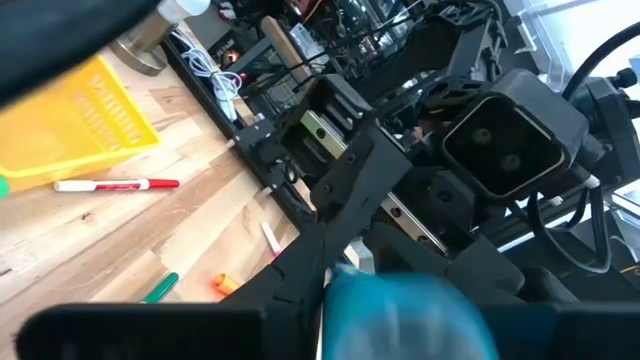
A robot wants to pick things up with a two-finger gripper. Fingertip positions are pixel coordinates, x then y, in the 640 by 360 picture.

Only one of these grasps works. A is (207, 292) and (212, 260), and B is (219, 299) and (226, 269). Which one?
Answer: B

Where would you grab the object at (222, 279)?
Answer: [[222, 299], [224, 270]]

